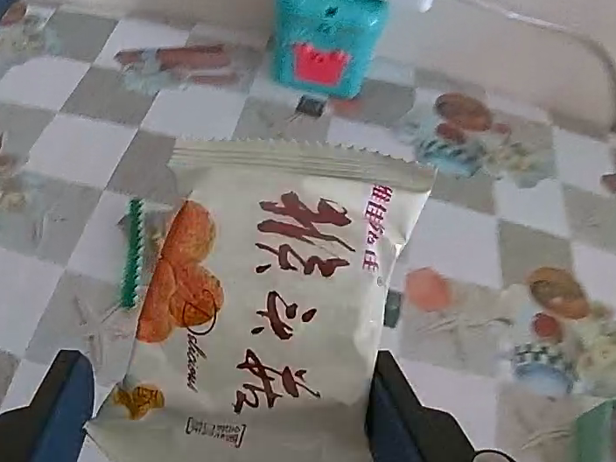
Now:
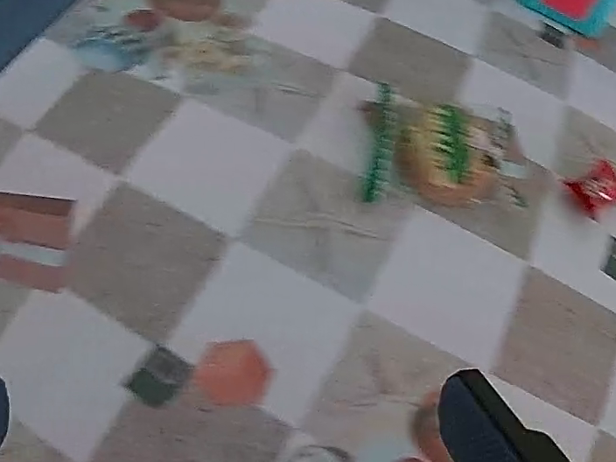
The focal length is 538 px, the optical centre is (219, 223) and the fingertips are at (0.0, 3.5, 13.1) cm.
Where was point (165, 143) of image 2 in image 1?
out of view
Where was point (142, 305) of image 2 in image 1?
out of view
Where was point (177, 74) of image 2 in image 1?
out of view
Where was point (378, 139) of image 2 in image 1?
[133, 249]
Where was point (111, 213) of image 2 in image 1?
out of view
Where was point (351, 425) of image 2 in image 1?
out of view
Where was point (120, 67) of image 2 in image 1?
out of view
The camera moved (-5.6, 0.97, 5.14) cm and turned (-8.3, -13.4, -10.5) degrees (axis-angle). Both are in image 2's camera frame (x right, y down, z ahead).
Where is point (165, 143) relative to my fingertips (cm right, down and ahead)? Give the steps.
Same point in image 1: out of view, so can't triangulate
Depth by eye ~ 28.0 cm
Right of the camera = (x - centre x) * depth / focal length = (165 - 219) * 28.0 / 538 = -2.8 cm
Down from the camera = (y - centre y) * depth / focal length = (143 - 223) * 28.0 / 538 = -4.2 cm
Offset = (right, down, depth) - fingertips = (-2.8, -4.2, 28.0) - (0.0, 3.5, 13.1) = (-2.8, -7.7, 14.9) cm
Between the fingers? no
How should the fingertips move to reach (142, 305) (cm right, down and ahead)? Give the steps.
Same point in image 1: out of view, so can't triangulate
Depth by eye ~ 23.8 cm
Right of the camera = (x - centre x) * depth / focal length = (142 - 219) * 23.8 / 538 = -3.4 cm
Down from the camera = (y - centre y) * depth / focal length = (305 - 223) * 23.8 / 538 = 3.6 cm
Offset = (right, down, depth) - fingertips = (-3.4, 3.6, 23.8) - (0.0, 3.5, 13.1) = (-3.4, 0.1, 10.7) cm
Between the fingers? no
